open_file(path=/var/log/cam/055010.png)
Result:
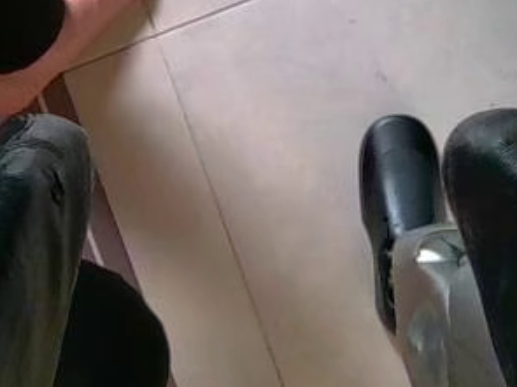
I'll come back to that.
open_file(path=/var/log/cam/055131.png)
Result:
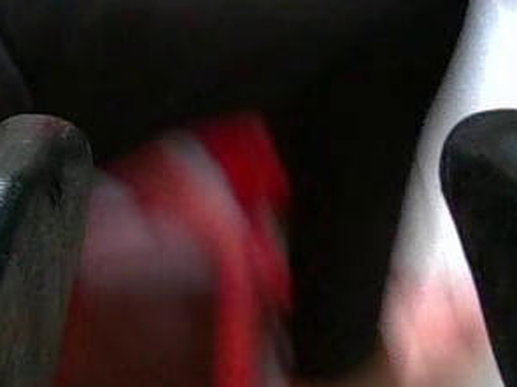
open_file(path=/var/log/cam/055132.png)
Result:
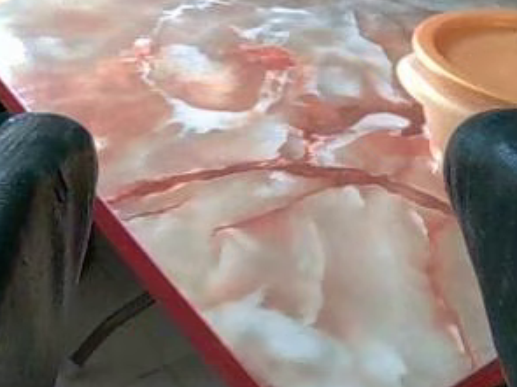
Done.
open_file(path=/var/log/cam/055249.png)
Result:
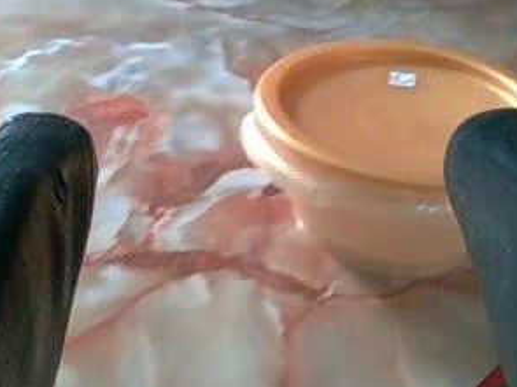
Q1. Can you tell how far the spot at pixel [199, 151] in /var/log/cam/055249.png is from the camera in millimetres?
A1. About 365 mm.

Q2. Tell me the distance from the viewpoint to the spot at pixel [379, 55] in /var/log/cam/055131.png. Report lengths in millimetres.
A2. About 335 mm.

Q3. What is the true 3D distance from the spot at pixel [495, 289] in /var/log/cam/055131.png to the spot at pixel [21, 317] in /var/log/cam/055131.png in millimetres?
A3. About 55 mm.

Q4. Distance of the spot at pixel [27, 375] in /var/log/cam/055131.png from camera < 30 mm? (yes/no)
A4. No.

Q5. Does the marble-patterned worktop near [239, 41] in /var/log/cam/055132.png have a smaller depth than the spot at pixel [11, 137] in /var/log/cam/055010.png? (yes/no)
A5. No.

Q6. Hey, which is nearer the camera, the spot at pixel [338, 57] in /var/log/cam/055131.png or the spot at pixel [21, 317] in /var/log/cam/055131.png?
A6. The spot at pixel [21, 317] in /var/log/cam/055131.png.

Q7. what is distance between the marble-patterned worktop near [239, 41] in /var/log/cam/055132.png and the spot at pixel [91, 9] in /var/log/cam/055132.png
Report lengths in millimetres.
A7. About 115 mm.

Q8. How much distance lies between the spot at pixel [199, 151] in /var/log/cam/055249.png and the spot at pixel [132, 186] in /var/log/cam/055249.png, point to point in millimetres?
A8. About 44 mm.

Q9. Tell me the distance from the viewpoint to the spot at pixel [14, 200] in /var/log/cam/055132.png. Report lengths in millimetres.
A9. About 76 mm.

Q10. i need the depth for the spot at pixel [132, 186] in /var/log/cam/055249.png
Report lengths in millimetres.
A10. About 337 mm.

